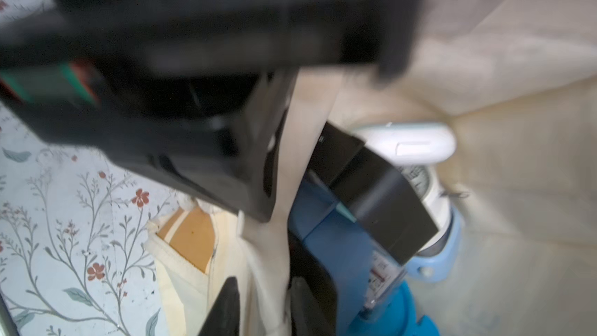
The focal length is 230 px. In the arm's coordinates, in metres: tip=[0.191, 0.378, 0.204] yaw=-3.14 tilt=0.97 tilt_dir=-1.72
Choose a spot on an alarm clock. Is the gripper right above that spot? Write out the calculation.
Alarm clock: at (434, 200)
Spot straight below the gripper: (229, 293)
Offset right in the picture ≈ 0.191 m
Offset up in the picture ≈ 0.079 m
Picture right, in the arm's axes = (cos(yaw), sin(yaw)) = (cos(-3.14), sin(-3.14)) = (-1.000, -0.002)
Picture up, in the arm's axes = (-sin(yaw), cos(yaw)) = (0.002, -1.000)
Move = offset right · picture right + offset up · picture up = 0.191 · (-1.000, -0.002) + 0.079 · (0.002, -1.000) = (-0.191, -0.079) m
Target = tip + move = (0.191, 0.378) + (-0.191, -0.079) = (0.000, 0.299) m
Distance to move = √((-0.191)² + (-0.079)²) = 0.207 m
Lined up (within 0.02 m)? 0.207 ≥ 0.02, so no
